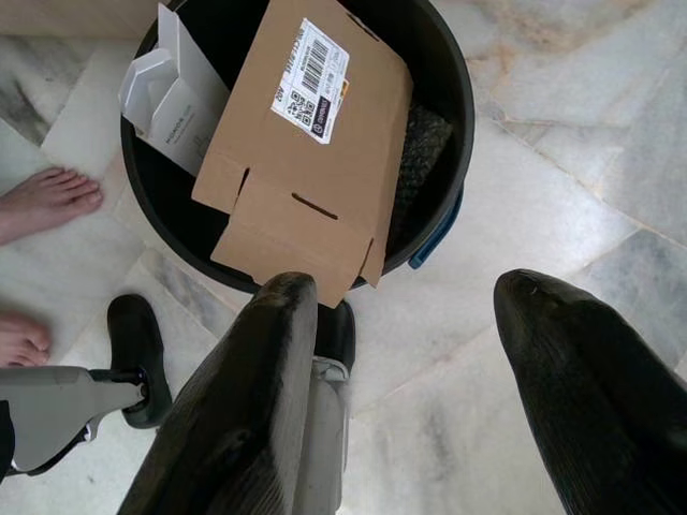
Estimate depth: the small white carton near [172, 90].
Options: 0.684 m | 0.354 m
0.354 m
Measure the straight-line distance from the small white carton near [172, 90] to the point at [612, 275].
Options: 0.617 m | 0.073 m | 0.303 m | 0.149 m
0.617 m
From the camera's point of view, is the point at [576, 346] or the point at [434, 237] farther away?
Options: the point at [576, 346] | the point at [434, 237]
the point at [434, 237]
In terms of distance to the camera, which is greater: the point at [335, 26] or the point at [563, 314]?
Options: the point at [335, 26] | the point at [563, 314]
the point at [335, 26]
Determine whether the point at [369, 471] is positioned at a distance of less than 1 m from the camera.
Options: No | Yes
Yes
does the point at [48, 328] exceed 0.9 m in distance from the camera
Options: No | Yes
No
